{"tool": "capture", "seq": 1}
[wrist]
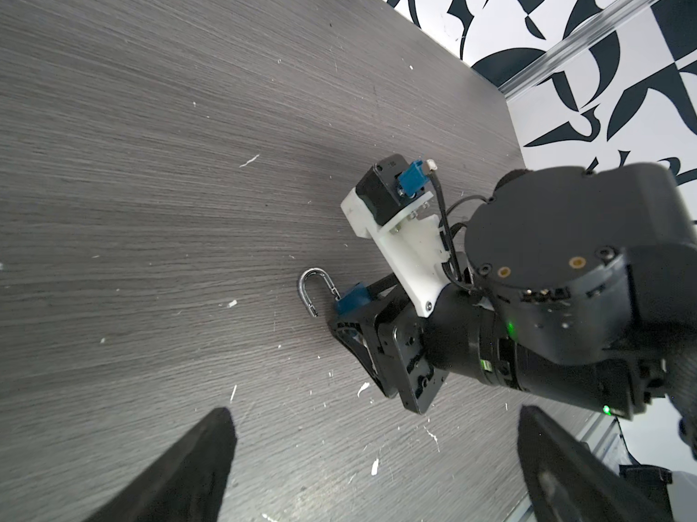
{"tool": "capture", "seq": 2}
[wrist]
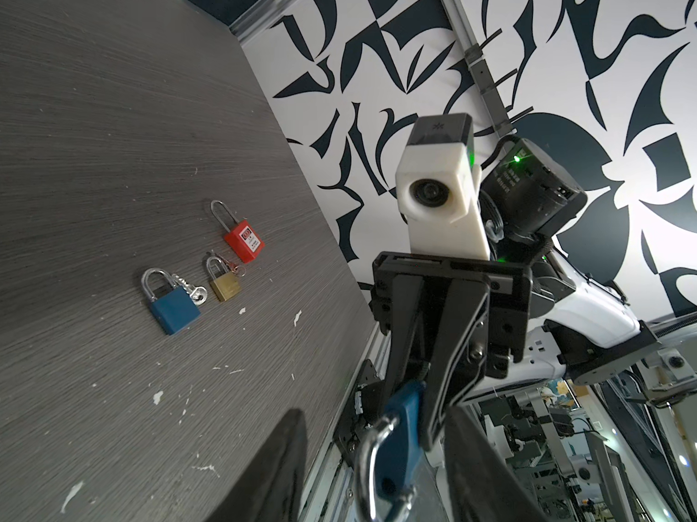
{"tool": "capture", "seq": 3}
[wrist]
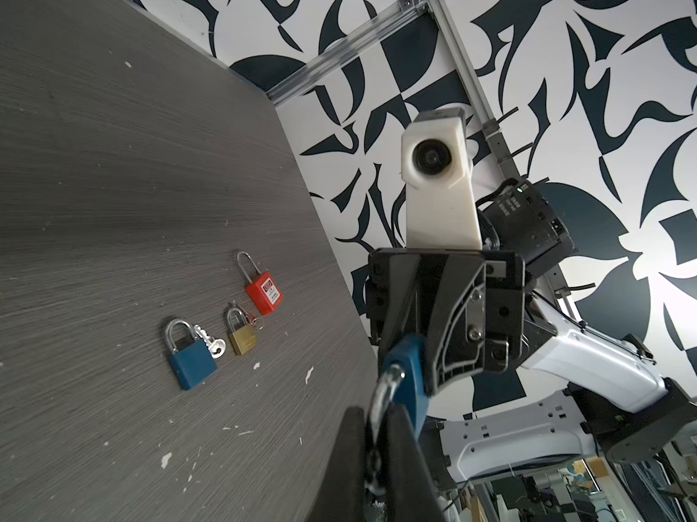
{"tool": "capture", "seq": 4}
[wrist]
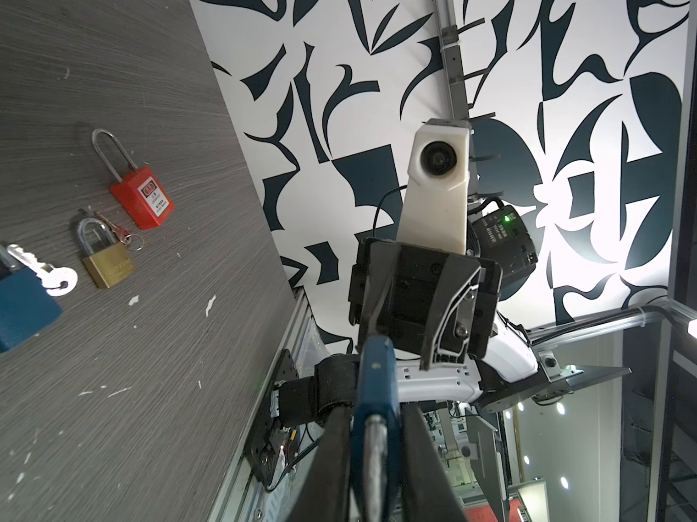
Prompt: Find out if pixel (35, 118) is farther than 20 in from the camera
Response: Nope.

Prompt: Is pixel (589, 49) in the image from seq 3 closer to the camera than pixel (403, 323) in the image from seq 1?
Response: Nope.

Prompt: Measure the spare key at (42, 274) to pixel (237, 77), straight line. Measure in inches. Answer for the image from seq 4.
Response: Roughly 21.2 in.

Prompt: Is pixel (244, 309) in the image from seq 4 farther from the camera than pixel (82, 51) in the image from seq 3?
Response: Yep.

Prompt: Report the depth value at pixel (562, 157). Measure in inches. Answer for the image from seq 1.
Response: Roughly 27.5 in.

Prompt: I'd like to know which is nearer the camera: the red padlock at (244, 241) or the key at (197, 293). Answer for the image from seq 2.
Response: The key.

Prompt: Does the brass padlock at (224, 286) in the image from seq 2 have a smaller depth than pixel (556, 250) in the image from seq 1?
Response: Nope.

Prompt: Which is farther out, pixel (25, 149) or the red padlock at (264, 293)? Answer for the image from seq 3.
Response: The red padlock at (264, 293).

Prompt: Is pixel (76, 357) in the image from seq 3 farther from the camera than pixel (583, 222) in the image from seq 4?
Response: Nope.

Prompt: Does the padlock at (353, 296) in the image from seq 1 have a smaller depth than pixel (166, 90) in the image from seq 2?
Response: Yep.

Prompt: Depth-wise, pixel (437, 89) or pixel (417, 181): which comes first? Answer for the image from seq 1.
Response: Pixel (417, 181).

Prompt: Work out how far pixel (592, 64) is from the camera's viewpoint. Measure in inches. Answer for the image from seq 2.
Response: Roughly 22.5 in.

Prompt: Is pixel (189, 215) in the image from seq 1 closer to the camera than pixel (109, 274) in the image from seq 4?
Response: Yep.

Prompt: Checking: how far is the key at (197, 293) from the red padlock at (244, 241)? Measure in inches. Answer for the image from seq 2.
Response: Roughly 4.0 in.

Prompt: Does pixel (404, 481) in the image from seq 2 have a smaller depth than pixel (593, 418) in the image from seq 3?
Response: Yep.

